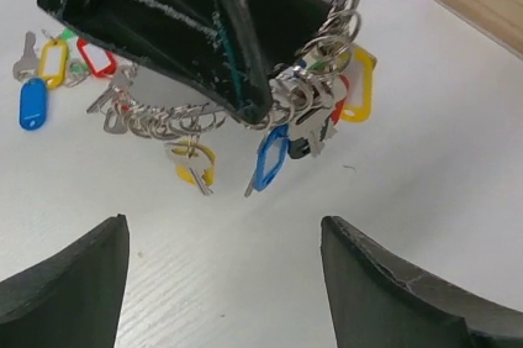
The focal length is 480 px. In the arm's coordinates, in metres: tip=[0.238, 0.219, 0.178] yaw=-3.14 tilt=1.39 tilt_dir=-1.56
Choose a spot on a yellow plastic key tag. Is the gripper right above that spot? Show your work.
Yellow plastic key tag: pixel (56, 51)
Where the gripper would land: (240, 329)
Gap right in the picture ≈ -0.155 m
Gap up in the picture ≈ 0.226 m
Picture right, in the arm's axes = (cos(yaw), sin(yaw)) = (cos(-3.14), sin(-3.14)) = (-1.000, -0.002)
Picture up, in the arm's axes = (-sin(yaw), cos(yaw)) = (0.002, -1.000)
Move = gap right * picture right + gap up * picture up = -0.155 * (-1.000, -0.002) + 0.226 * (0.002, -1.000) = (0.155, -0.226) m
Goal = tip + move = (0.238, 0.219) + (0.155, -0.226) = (0.393, -0.007) m
Distance to move = sqrt(0.155^2 + (-0.226)^2) = 0.274 m
Lined up (within 0.02 m)? 0.274 >= 0.02, so no
